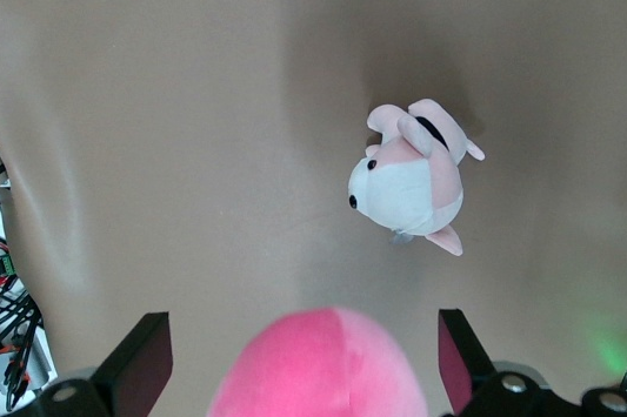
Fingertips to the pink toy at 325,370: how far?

2.5 in

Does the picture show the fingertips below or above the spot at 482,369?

above

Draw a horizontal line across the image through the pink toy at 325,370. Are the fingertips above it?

yes

